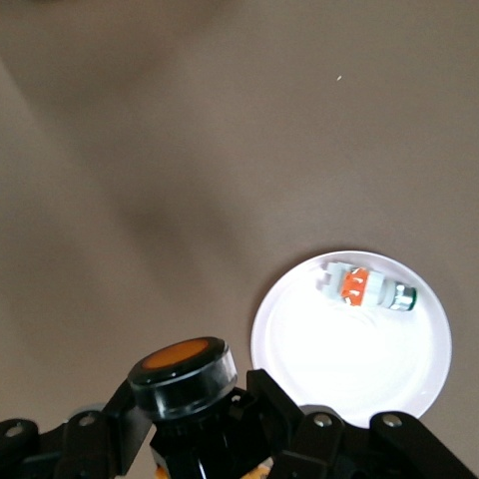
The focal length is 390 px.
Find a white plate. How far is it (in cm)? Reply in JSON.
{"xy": [359, 361], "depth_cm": 37.6}
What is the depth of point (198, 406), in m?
0.116
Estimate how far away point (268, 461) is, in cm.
8.8
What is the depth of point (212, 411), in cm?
11.8
